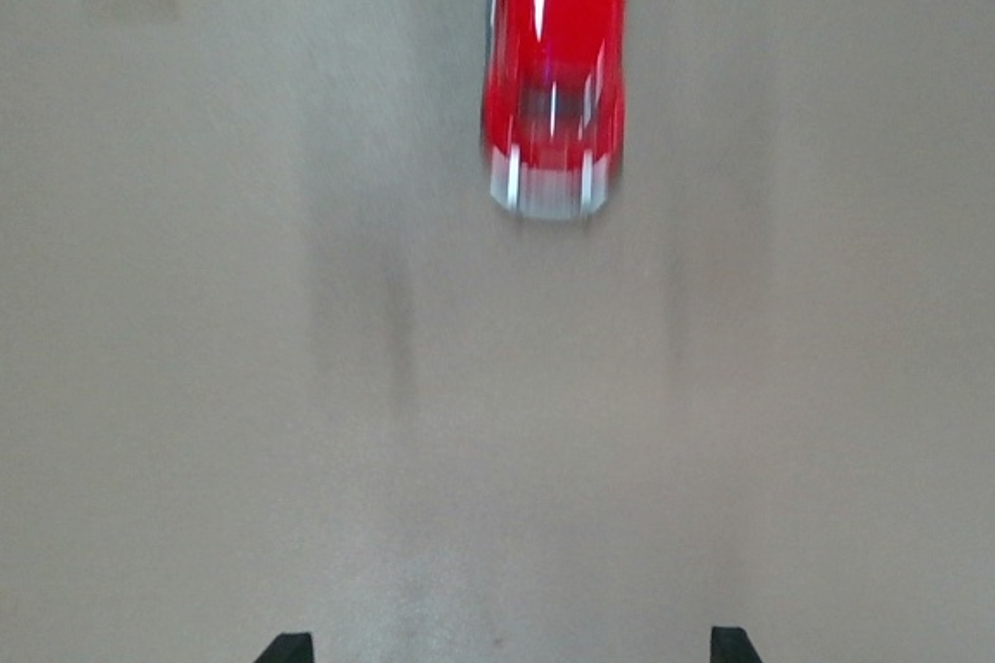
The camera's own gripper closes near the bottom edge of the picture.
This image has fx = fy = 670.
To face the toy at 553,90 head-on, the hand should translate 0.9 centimetres to the right and 14.5 centimetres up.
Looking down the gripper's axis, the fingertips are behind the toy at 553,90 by 3.9 centimetres.
